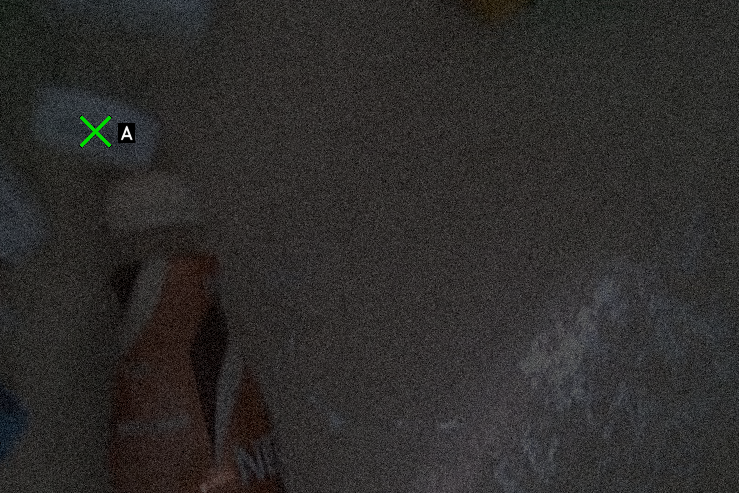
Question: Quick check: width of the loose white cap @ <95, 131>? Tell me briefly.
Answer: About 2 cm, judging by the image.

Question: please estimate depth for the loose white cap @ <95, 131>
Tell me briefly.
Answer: Close to 22 cm.

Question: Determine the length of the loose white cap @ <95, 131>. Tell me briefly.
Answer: 4 cm.

